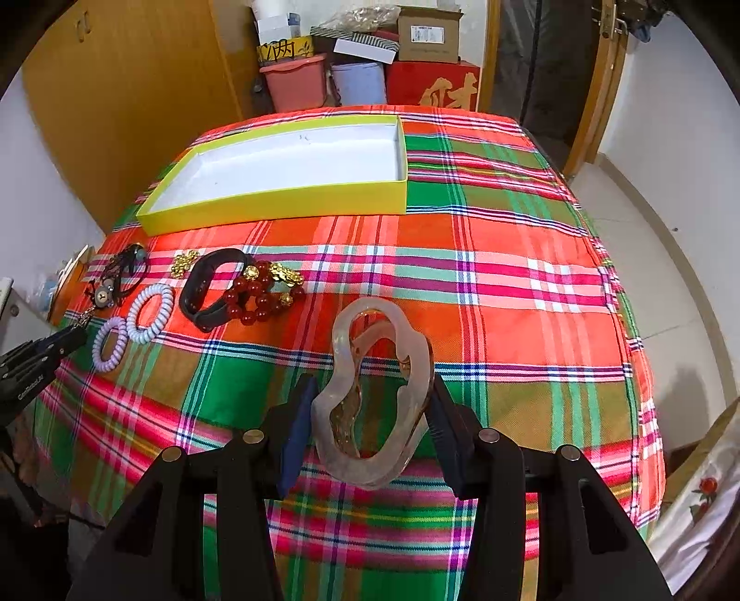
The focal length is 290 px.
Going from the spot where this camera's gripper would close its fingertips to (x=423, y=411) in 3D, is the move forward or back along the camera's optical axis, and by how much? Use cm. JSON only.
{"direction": "back", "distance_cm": 2.8}

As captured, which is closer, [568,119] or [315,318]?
[315,318]

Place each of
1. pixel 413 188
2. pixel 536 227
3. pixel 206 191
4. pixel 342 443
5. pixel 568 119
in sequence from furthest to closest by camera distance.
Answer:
1. pixel 568 119
2. pixel 206 191
3. pixel 413 188
4. pixel 536 227
5. pixel 342 443

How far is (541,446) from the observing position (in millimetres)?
123

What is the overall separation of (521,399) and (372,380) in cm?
8.7

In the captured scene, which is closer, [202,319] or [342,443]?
[342,443]

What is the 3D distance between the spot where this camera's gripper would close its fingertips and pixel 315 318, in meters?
0.065

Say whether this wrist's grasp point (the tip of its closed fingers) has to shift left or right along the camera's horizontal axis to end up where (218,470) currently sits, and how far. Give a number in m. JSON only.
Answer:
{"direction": "left", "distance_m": 0.039}

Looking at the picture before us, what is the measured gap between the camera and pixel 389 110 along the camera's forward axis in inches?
13.96

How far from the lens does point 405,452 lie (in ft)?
0.316

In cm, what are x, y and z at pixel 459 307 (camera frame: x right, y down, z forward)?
(5.7, -0.2, 17.3)

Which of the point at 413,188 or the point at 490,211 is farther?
the point at 413,188

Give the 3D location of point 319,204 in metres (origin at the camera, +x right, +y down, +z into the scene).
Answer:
(-0.038, -0.084, 0.212)

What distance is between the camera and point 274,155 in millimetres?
293

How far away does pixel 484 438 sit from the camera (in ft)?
0.231

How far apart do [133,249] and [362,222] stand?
0.792 feet

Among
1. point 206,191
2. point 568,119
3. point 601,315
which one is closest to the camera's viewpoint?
point 601,315

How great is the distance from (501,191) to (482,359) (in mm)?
175

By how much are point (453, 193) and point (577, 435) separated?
216 mm

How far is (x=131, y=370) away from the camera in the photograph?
0.526 ft

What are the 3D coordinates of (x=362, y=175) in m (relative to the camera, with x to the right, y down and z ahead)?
(-0.006, -0.130, 0.253)

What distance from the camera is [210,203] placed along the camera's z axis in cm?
20.7

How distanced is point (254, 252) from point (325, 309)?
83mm

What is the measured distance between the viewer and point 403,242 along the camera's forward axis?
0.203m

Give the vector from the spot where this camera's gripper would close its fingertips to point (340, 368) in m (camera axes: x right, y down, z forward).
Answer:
(-0.013, -0.012, -0.011)

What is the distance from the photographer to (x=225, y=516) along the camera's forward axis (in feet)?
0.142

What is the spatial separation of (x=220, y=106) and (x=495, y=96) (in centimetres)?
150.3
